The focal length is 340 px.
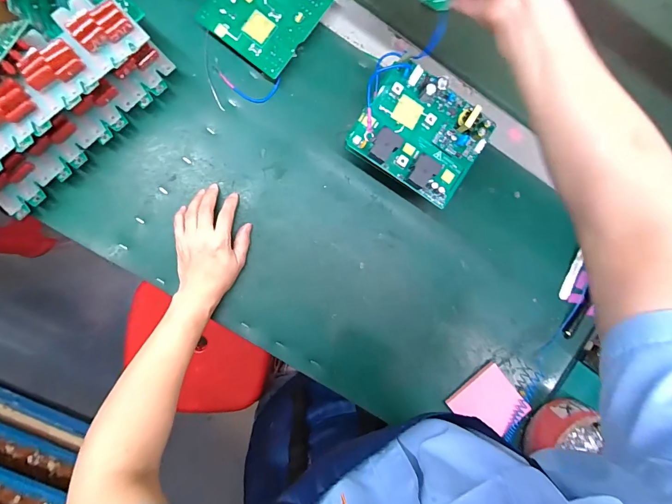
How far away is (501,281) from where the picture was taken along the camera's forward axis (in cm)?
48.3

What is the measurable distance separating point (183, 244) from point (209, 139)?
0.450 feet

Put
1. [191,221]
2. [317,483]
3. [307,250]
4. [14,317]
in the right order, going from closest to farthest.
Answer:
[317,483] < [191,221] < [307,250] < [14,317]

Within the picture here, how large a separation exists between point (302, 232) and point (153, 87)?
23.9cm

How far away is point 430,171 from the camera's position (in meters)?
0.365

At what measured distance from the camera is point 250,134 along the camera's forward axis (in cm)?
43.5

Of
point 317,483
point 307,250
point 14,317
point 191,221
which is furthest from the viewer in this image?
point 14,317

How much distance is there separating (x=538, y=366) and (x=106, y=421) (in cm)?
51.5

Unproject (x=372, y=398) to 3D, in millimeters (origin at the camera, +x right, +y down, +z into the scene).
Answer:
(48, 195, 459)

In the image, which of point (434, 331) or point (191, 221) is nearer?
point (191, 221)

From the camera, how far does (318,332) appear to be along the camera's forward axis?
45.2cm

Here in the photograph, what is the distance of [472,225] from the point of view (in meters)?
0.473

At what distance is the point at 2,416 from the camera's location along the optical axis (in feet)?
2.973

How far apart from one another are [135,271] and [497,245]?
18.63 inches

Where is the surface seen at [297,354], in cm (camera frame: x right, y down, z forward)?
(-5.0, 13.3, 44.5)

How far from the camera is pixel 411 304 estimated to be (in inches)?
18.28

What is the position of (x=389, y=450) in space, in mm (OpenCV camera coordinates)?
(44, 162, 282)

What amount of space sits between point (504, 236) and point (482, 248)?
0.122 feet

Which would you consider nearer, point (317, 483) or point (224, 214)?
point (317, 483)

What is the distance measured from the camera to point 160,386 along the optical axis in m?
0.326

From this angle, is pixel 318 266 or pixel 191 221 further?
pixel 318 266

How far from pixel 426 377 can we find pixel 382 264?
166 mm

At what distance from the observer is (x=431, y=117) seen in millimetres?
373
